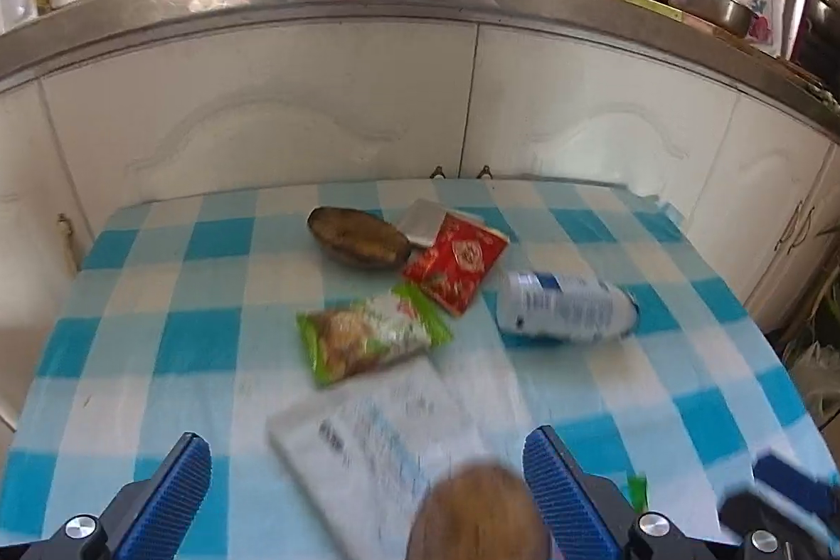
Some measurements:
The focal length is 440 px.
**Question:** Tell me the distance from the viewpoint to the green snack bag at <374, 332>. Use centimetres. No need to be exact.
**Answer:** 25

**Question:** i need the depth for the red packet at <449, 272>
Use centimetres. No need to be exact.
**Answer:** 29

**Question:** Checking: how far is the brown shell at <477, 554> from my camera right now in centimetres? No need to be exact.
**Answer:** 15

